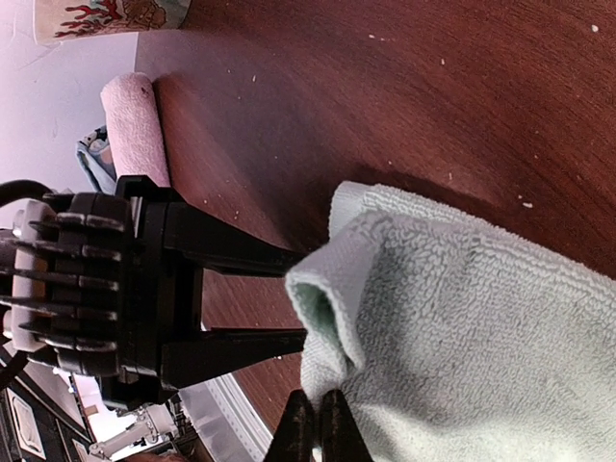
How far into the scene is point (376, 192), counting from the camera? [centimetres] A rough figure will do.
About 12 centimetres
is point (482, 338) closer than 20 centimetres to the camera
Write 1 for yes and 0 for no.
1
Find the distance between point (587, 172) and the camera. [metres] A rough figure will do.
About 0.07 metres
